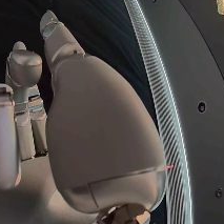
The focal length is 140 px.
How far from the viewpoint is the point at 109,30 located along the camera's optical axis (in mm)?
1456

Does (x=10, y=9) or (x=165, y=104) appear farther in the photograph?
(x=165, y=104)

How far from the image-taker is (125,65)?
1.441m

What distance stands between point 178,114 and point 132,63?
64.5cm

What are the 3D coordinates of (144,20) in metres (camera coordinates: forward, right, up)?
(1.938, 0.538, 1.019)

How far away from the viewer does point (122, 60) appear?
4.699 ft

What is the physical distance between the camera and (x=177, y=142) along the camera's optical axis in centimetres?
136.0

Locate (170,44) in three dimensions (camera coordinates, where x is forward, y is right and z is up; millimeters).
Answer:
(1616, 737, 587)

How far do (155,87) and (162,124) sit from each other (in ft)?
1.168

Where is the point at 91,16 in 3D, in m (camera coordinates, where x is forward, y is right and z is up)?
(1.281, -0.163, 0.759)

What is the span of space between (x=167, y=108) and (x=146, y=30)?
935 millimetres

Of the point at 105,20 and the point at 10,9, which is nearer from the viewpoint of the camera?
the point at 10,9

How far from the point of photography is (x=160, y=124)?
1.510 m

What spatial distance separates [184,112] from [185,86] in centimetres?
21.0

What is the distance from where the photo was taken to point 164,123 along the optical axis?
1.484 meters

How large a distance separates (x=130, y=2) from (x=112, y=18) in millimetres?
860

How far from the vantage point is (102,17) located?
1438mm

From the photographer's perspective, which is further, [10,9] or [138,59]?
[138,59]

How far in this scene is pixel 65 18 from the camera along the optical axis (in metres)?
0.966

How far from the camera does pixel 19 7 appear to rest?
64.8 cm

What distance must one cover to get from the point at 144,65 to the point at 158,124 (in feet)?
2.112
